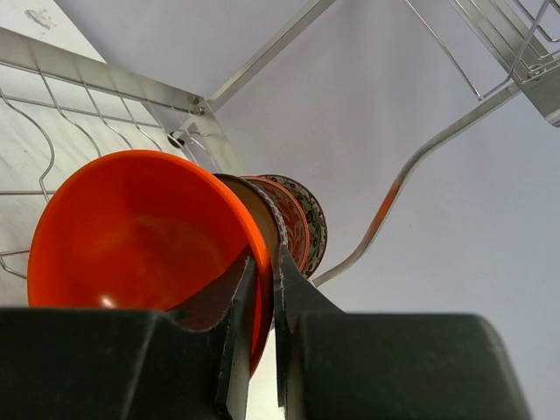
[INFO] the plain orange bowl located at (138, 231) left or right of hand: left
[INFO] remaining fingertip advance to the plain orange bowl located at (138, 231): 0.7 in
